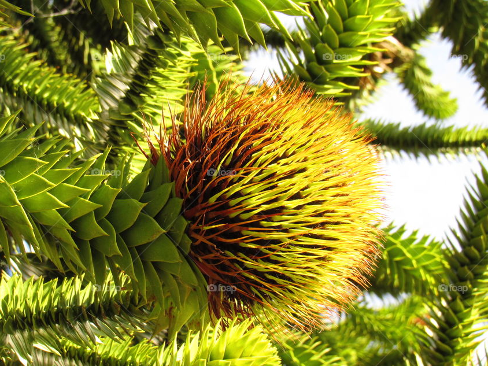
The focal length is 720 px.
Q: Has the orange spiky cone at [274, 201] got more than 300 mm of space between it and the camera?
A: Yes
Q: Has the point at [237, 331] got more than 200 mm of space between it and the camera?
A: Yes
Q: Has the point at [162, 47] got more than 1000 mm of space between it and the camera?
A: No
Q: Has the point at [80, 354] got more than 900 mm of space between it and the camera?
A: No
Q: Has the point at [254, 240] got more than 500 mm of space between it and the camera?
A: No
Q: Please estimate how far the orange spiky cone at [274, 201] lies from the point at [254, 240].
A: 0.025 m
